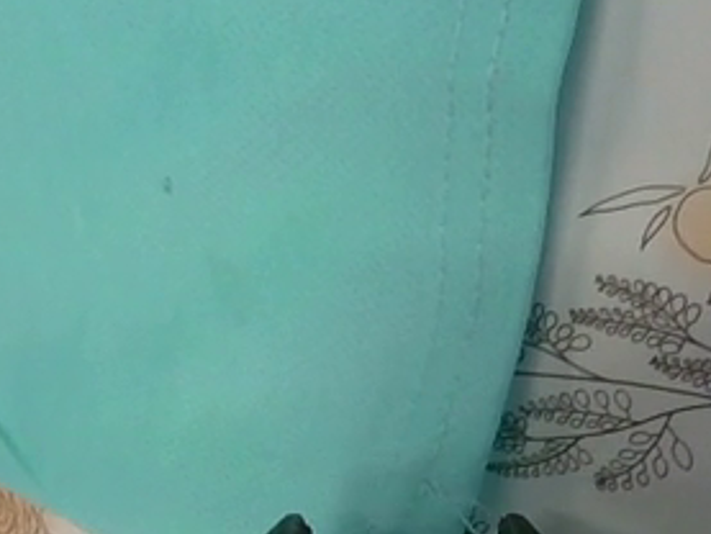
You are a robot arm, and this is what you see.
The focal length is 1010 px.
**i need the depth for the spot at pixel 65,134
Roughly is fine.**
7 in

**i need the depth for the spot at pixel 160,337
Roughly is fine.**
7 in

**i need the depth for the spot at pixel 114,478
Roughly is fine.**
8 in

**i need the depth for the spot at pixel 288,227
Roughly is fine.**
7 in

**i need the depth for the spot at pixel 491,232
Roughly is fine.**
6 in

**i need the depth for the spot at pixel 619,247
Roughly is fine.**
5 in

